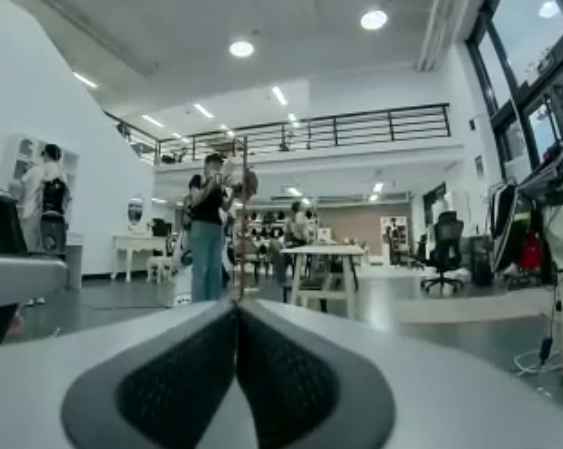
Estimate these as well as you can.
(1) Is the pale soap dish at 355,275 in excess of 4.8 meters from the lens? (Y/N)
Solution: not in frame
(2) Camera distance of point 350,47? Use m.
Solution: around 5.52 meters
(3) Now find how far point 304,293 is from the hall at 204,219. Use m.
Solution: around 1.27 meters
